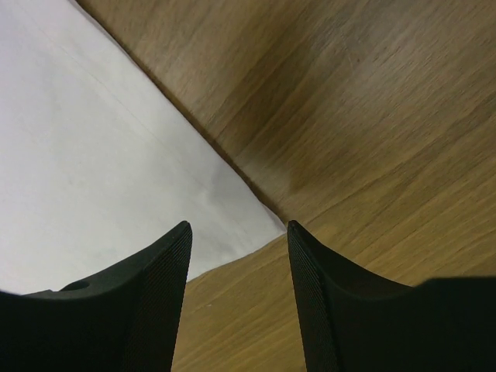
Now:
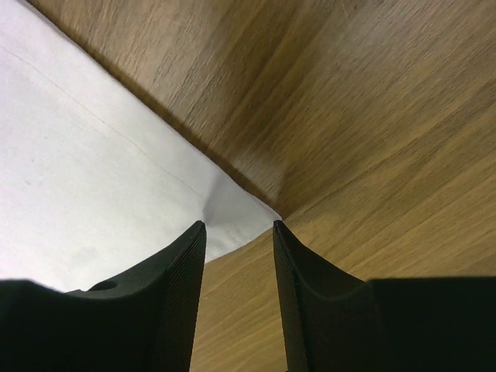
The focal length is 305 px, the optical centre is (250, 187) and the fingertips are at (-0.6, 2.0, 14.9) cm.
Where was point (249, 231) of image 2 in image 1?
[257, 239]
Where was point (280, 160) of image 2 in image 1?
[292, 174]
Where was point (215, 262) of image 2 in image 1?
[223, 268]
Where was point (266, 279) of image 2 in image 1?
[268, 287]
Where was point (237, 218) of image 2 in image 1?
[248, 226]
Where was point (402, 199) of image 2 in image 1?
[390, 215]
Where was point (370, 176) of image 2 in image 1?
[365, 193]
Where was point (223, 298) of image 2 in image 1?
[226, 306]
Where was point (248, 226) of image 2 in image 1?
[257, 234]
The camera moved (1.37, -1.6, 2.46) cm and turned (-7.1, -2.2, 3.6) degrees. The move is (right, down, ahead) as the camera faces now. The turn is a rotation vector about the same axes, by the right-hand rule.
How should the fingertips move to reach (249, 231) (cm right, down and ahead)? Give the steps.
Same point in image 1: (257, 239)
Lens distortion: small
Without the rotation = (257, 239) rotated by (7.1, 2.2, -3.6) degrees = (271, 200)
Parallax in y = 200 - 231 = -31 px
Pixels from centre = 200 - 187 = 13 px
Depth = (focal length × move down - pixels from centre × move ahead) / parallax = (305 × (-1.6) - 13 × 2.46) / (-31) = (-488 - 31.98) / (-31) = -519.98 / (-31) = 16.8 cm
Right of the camera = (x - centre x) × depth / focal length = (249 - 250) × 16.8 / 305 = -0.1 cm
Down from the camera = (y - centre y) × depth / focal length = (231 - 187) × 16.8 / 305 = 2.4 cm
Offset = (right, down, depth) - fingertips = (-0.1, 2.4, 16.8) - (-0.6, 2.0, 14.9) = (0.5, 0.4, 1.9) cm
Would closing now pinch that exact spot? maybe
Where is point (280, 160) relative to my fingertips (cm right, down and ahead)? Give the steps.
Same point in image 1: (292, 174)
Lens distortion: small
Without the rotation = (292, 174) rotated by (7.1, 2.2, -3.6) degrees = (303, 133)
Parallax in y = 133 - 160 = -27 px
Pixels from centre = 133 - 187 = -54 px
Depth = (focal length × move down - pixels from centre × move ahead) / parallax = (305 × (-1.6) - (-54) × 2.46) / (-27) = (-488 - (-132.84)) / (-27) = -355.16 / (-27) = 13.2 cm
Right of the camera = (x - centre x) × depth / focal length = (280 - 250) × 13.2 / 305 = 1.3 cm
Down from the camera = (y - centre y) × depth / focal length = (160 - 187) × 13.2 / 305 = -1.2 cm
Offset = (right, down, depth) - fingertips = (1.3, -1.2, 13.2) - (-0.6, 2.0, 14.9) = (1.9, -3.2, -1.7) cm
Would closing now pinch that exact spot? no
